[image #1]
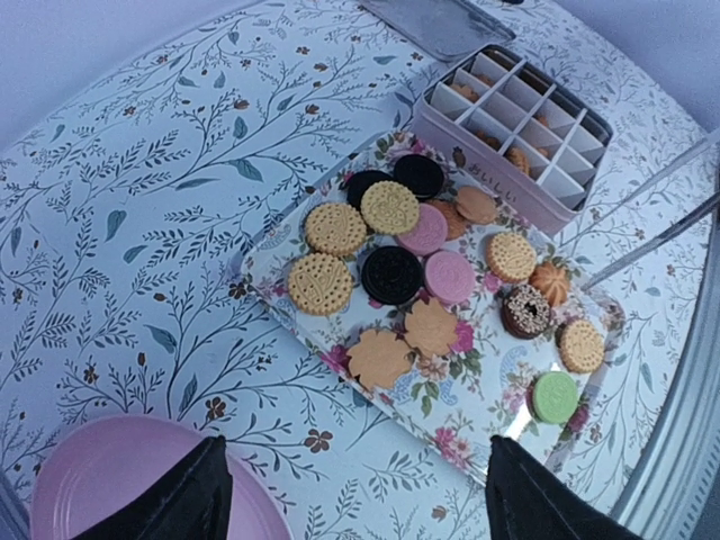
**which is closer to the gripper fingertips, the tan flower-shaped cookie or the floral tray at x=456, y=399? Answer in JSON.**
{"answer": "tan flower-shaped cookie"}

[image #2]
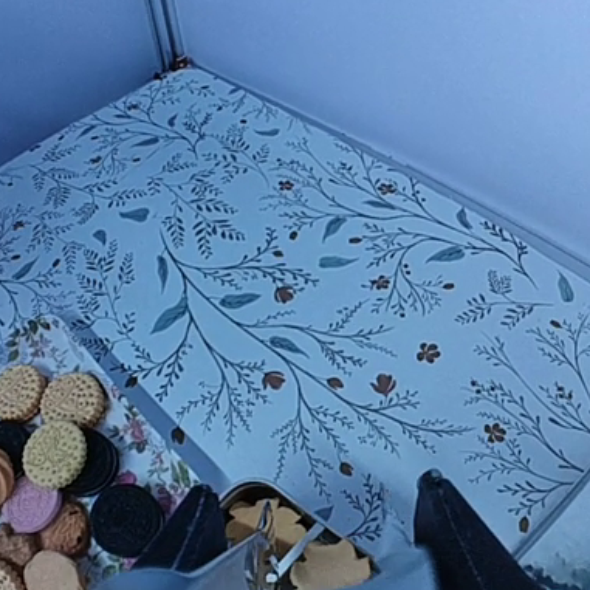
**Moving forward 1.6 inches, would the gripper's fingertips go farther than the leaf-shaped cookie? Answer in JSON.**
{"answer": false}

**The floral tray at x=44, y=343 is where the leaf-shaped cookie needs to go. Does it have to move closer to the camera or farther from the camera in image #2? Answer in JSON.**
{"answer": "farther"}

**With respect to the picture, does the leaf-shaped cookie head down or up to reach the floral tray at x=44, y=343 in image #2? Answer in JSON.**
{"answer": "up"}

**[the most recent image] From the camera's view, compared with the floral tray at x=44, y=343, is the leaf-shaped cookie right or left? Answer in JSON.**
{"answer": "right"}

